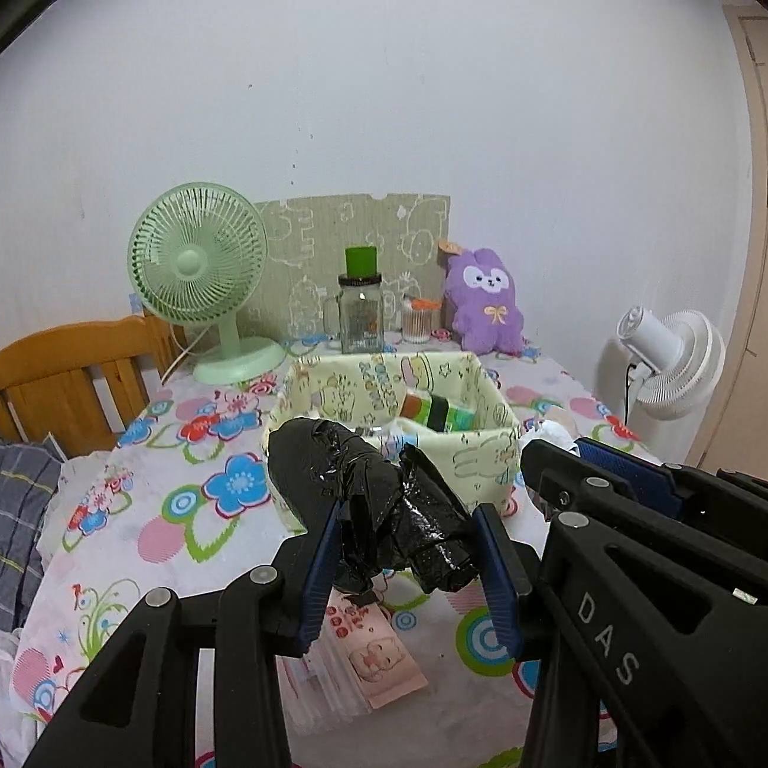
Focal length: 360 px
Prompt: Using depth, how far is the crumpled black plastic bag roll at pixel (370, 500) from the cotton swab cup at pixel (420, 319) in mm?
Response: distance from the crumpled black plastic bag roll to the cotton swab cup is roughly 589 mm

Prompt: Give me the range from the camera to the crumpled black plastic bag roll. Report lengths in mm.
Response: From the lens, the crumpled black plastic bag roll is about 102 mm away.

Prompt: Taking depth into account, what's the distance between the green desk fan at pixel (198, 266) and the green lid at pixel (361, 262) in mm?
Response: The green desk fan and the green lid sit about 254 mm from each other.

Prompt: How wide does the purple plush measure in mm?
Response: The true width of the purple plush is 129 mm.

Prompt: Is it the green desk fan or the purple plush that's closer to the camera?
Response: Between the purple plush and the green desk fan, the nearer to the camera turns out to be the green desk fan.

